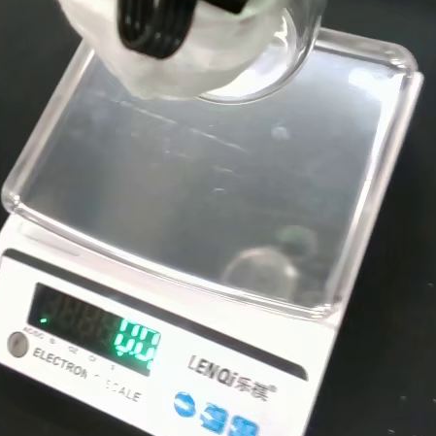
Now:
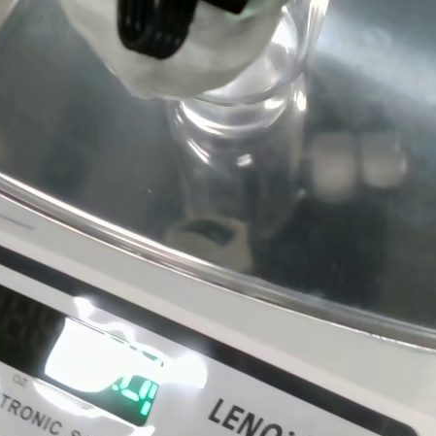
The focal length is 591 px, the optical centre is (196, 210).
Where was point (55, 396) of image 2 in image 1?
[95, 359]
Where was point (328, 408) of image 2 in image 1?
[256, 358]
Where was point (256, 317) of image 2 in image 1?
[213, 305]
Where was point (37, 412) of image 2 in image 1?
[84, 369]
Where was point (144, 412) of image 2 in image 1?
[148, 367]
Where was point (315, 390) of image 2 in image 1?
[248, 348]
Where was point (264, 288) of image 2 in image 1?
[214, 288]
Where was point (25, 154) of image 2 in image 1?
[73, 212]
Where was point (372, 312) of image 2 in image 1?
[273, 299]
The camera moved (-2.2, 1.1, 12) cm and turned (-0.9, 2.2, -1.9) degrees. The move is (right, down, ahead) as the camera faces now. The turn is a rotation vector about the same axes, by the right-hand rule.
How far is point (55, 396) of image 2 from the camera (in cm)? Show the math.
Same point in image 1: (95, 359)
Lens distortion: small
With the camera's turn undone = (95, 359) rotated by (0.9, -2.2, 1.9) degrees = (67, 346)
Disparity in y = 346 - 396 = -50 px
Pixels from centre = 346 - 210 = 136 px
Depth = (focal length * move down - pixels from centre * move ahead) / disparity = (591 * 1.1 - 136 * 12) / (-50) = (650.1 - 1632) / (-50) = -981.9 / (-50) = 19.6 cm
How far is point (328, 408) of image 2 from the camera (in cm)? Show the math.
Same point in image 1: (256, 358)
Lens distortion: small
With the camera's turn undone = (256, 358) rotated by (0.9, -2.2, 1.9) degrees = (228, 349)
Disparity in x = 228 - 328 = -100 px
Pixels from centre = 228 - 196 = 32 px
Depth = (focal length * move right - pixels from centre * move ahead) / disparity = (591 * (-2.2) - 32 * 12) / (-100) = (-1300.2 - 384) / (-100) = -1684.2 / (-100) = 16.8 cm
